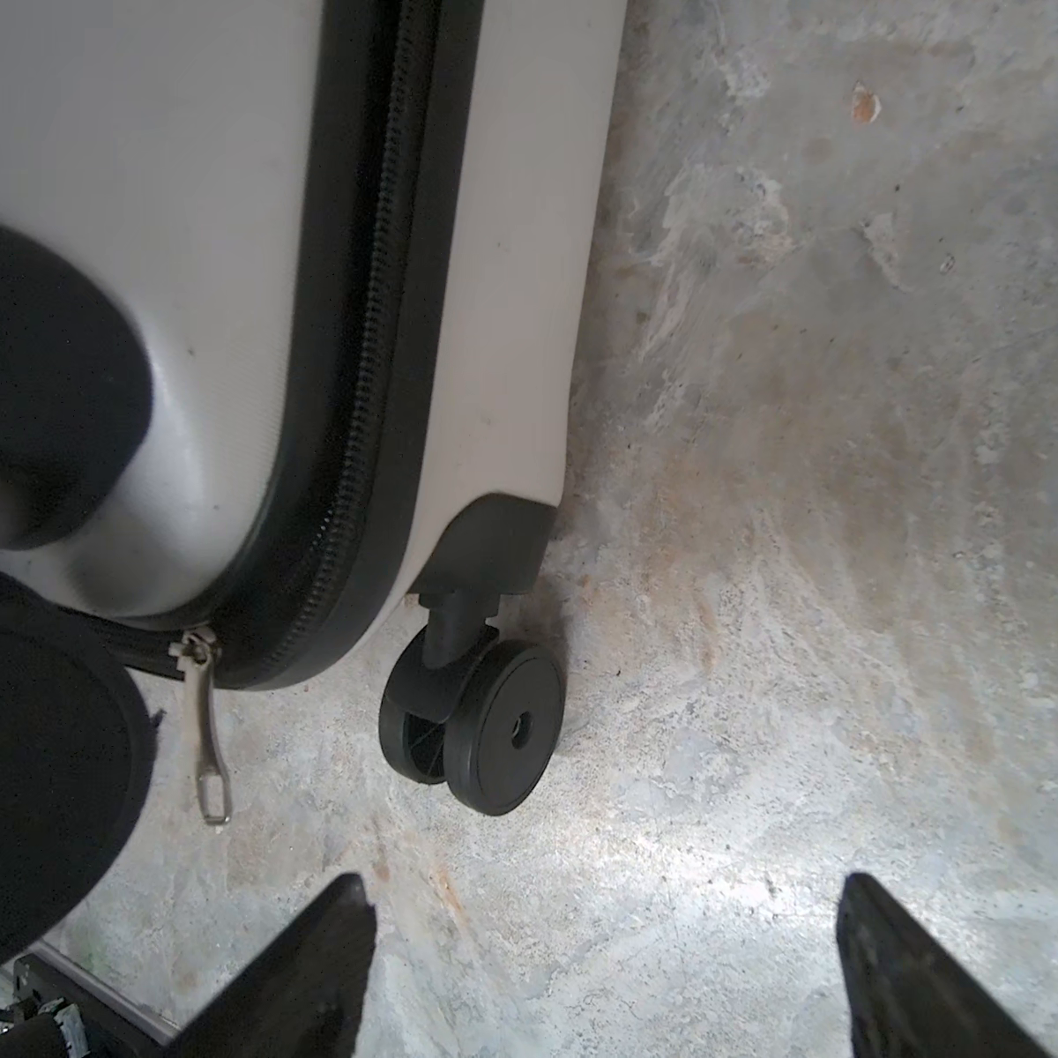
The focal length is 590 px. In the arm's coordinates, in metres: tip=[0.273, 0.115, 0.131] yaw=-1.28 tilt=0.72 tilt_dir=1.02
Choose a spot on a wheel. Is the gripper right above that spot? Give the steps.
Wheel: pixel (506, 721)
Going straight down, the gripper lands at: (763, 745)
Gap right in the picture ≈ -0.076 m
Gap up in the picture ≈ 0.008 m
Picture right, in the arm's axes = (cos(yaw), sin(yaw)) = (cos(-1.28), sin(-1.28)) = (0.287, -0.958)
Picture up, in the arm's axes = (-sin(yaw), cos(yaw)) = (0.958, 0.287)
Move = gap right * picture right + gap up * picture up = -0.076 * (0.287, -0.958) + 0.008 * (0.958, 0.287) = (-0.014, 0.075) m
Goal = tip + move = (0.273, 0.115) + (-0.014, 0.075) = (0.259, 0.190) m
Length of the move = sqrt((-0.014)^2 + 0.075^2) = 0.076 m
Lined up (within 0.02 m)? 0.076 >= 0.02, so no
